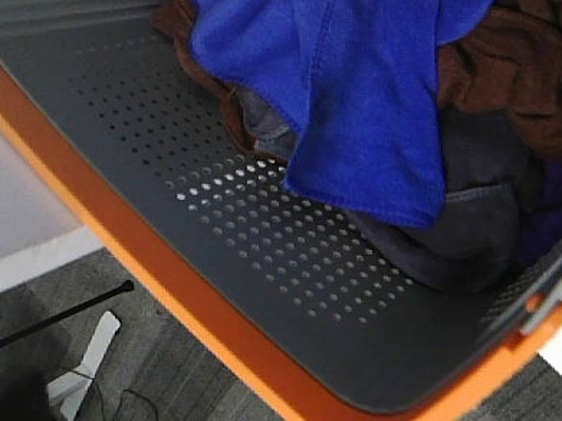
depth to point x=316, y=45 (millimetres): 343
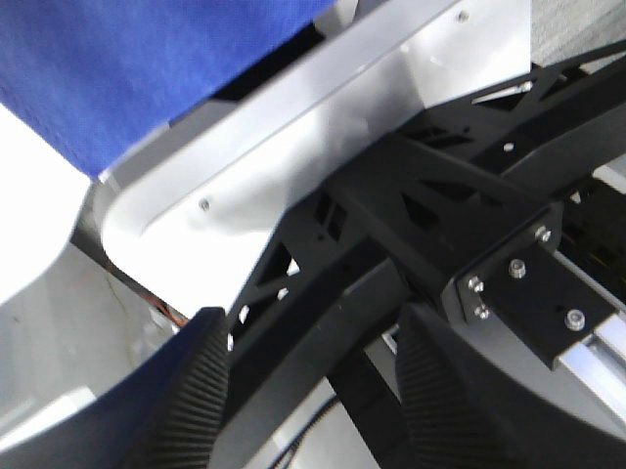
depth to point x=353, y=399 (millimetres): 388
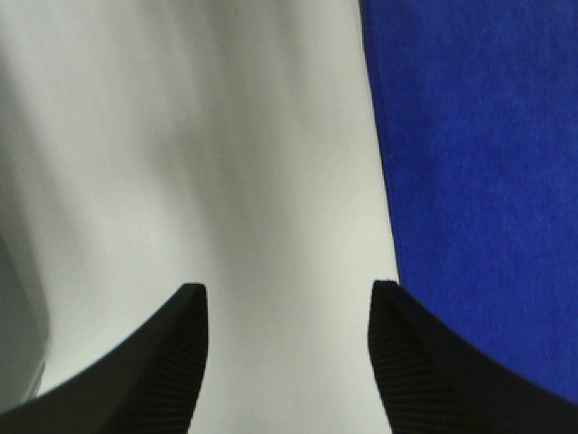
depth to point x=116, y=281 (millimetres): 225
